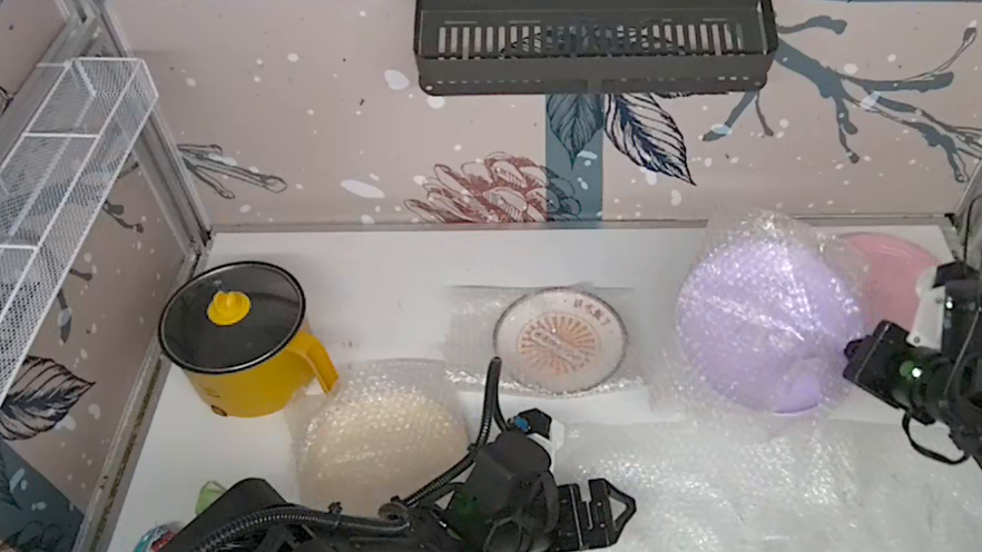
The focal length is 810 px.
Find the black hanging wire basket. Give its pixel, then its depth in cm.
(502, 37), 108.2 cm
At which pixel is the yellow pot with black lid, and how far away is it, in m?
(234, 328), 0.953 m
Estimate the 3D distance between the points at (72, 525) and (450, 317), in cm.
51.6
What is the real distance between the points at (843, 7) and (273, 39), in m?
0.725
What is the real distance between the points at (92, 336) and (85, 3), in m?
0.402
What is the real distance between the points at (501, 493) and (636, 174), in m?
0.648
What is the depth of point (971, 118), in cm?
113.2
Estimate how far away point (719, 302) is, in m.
0.863
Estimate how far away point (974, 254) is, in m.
1.252
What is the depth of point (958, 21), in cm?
102.7
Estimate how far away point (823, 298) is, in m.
0.864
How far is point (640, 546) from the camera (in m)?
0.896
